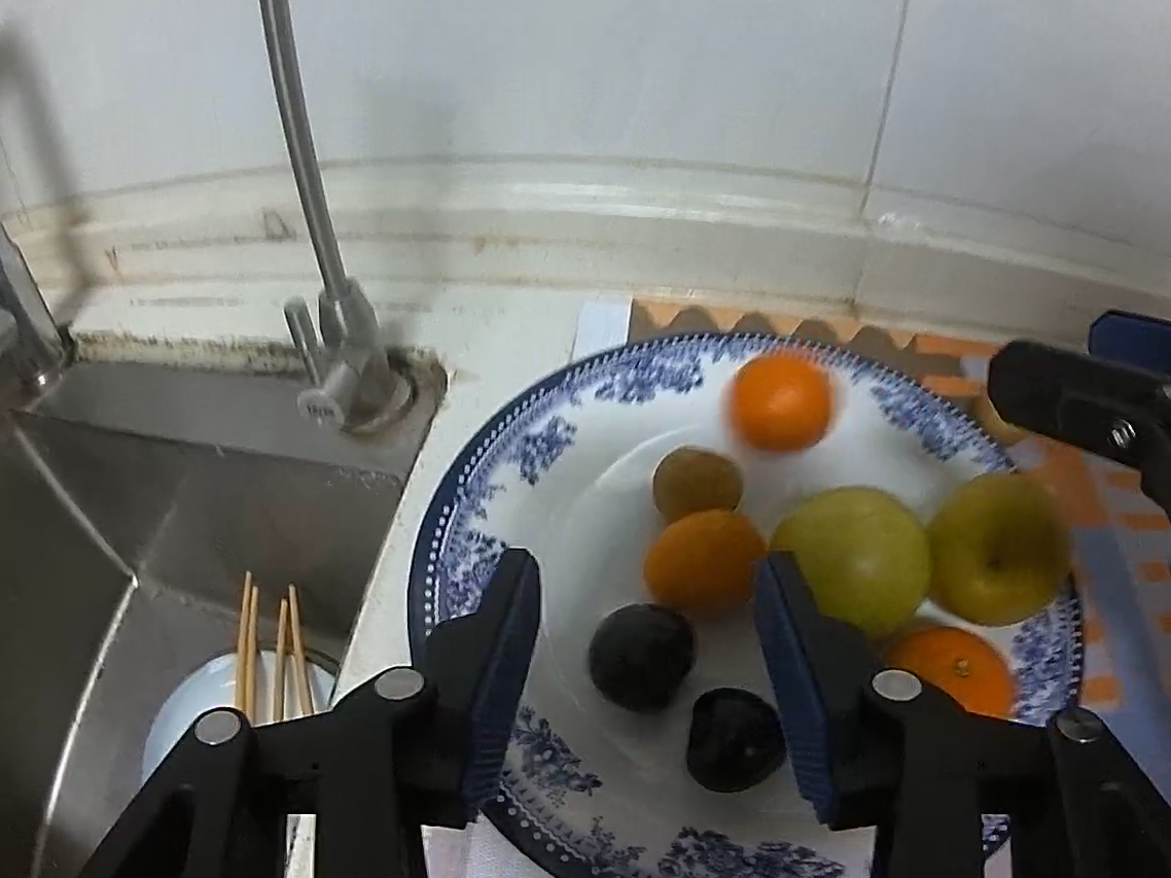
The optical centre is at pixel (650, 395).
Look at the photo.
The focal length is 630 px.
Input: Please state where the tap is relative to the camera as three numbers (x, y, z) in centimetres, using axes x right, y down, z forward.
Output: (-11.5, -9.4, 16.7)
Input: I need the 3D location of the dark plum in the camera's coordinate frame (x right, y down, z forward). What is it in centimetres?
Output: (-0.1, 6.3, 15.0)
